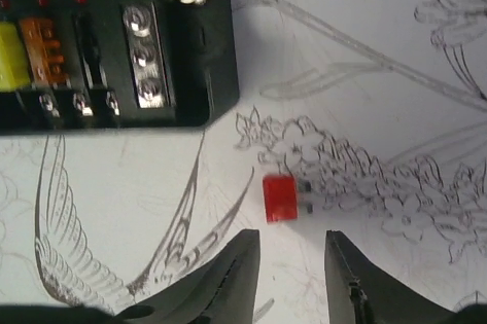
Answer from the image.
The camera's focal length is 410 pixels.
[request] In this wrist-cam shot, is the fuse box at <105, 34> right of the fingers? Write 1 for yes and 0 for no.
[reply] 0
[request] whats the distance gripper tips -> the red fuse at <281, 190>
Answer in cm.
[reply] 2.1 cm
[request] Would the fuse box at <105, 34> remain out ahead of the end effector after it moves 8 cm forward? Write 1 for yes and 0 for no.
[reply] 0
